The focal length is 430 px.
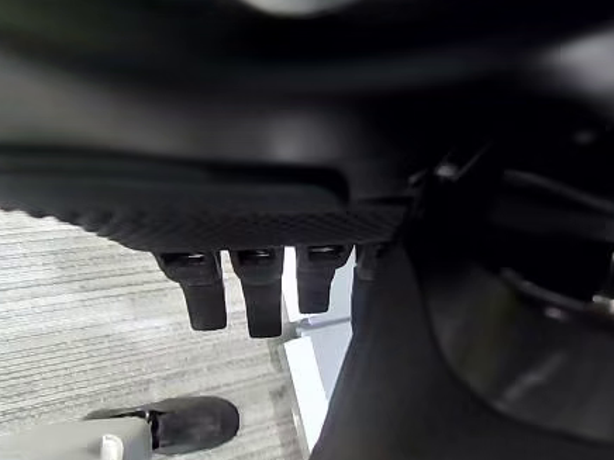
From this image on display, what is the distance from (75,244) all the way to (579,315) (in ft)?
2.156

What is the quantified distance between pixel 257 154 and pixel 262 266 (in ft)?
0.259

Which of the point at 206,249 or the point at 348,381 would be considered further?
the point at 206,249

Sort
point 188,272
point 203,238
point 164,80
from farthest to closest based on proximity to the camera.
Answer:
point 188,272, point 203,238, point 164,80

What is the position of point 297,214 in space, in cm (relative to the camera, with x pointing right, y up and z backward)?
(-0.2, 0.3, -7.7)

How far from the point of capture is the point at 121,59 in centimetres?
5.1

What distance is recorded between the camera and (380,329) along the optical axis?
65 millimetres

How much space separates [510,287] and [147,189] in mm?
52

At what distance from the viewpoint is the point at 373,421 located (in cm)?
6.2

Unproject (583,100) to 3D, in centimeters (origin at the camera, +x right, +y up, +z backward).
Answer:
(3.2, 1.5, -5.3)

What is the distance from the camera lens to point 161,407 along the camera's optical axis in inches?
19.80

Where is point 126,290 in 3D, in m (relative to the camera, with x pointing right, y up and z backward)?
(-0.259, -0.088, -0.608)

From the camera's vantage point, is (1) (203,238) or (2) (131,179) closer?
(2) (131,179)

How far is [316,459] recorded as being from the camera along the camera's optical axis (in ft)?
0.254

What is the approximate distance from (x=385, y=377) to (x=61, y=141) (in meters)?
0.054

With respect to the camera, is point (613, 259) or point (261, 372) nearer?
point (613, 259)

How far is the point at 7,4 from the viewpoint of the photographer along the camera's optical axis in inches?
1.86

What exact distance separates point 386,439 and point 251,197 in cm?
4.2

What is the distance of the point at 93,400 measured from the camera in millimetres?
556

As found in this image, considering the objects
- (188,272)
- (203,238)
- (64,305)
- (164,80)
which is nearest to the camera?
(164,80)

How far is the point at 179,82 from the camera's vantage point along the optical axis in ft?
0.173

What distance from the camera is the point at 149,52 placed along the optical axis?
51mm

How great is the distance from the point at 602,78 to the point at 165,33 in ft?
0.159
